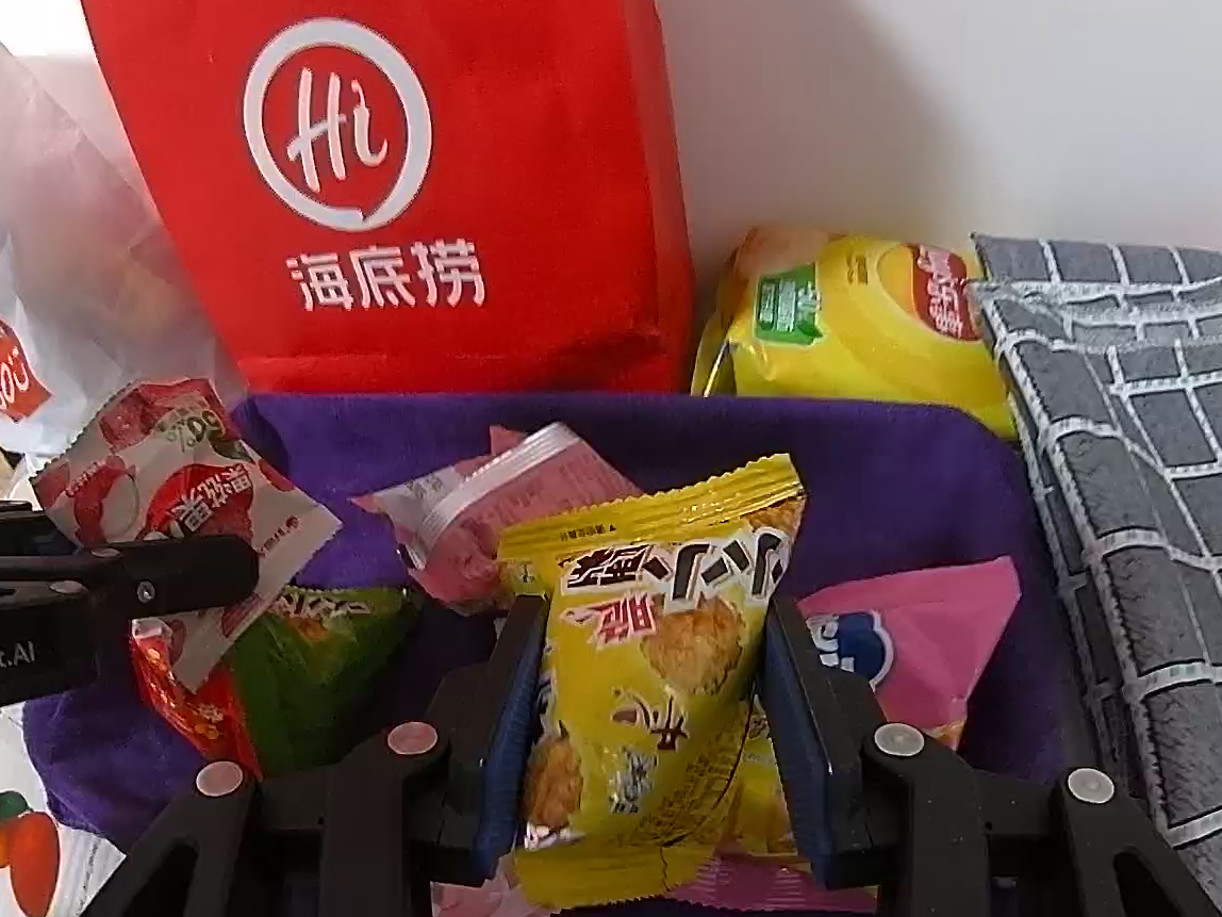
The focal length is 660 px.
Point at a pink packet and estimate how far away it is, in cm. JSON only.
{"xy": [450, 538], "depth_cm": 18.8}
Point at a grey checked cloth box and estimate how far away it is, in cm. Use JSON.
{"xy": [1184, 389], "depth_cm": 21.5}
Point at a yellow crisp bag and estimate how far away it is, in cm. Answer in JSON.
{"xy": [657, 590], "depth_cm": 10.9}
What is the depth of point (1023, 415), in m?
0.20
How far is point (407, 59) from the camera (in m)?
0.17
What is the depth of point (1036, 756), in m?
0.13
